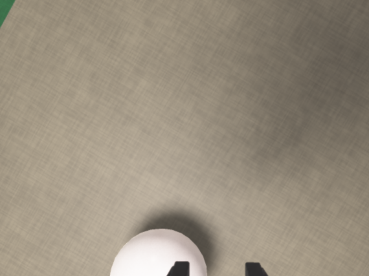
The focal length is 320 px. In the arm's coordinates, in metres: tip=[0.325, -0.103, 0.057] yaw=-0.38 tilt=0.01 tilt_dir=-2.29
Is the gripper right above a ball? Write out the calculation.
Ball: pixel (152, 267)
Spot straight below the gripper: (215, 213)
Gap right in the picture ≈ -0.038 m
Gap up in the picture ≈ -0.020 m
Picture right, in the arm's axes = (cos(yaw), sin(yaw)) = (cos(-0.38), sin(-0.38)) = (0.929, -0.371)
Picture up, in the arm's axes = (-sin(yaw), cos(yaw)) = (0.371, 0.929)
Move = gap right * picture right + gap up * picture up = -0.038 * (0.929, -0.371) + (-0.020) * (0.371, 0.929) = (-0.043, -0.004) m
New position = tip + move = (0.325, -0.103) + (-0.043, -0.004) = (0.282, -0.107) m
Length of the move = sqrt((-0.043)^2 + (-0.004)^2) = 0.043 m
Lined up (within 0.02 m)? 0.043 >= 0.02, so no
